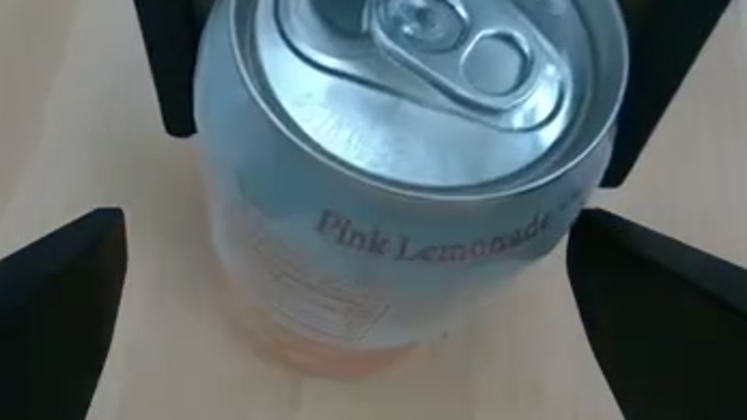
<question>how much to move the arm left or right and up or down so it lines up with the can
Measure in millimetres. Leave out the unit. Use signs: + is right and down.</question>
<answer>[9, -26]</answer>
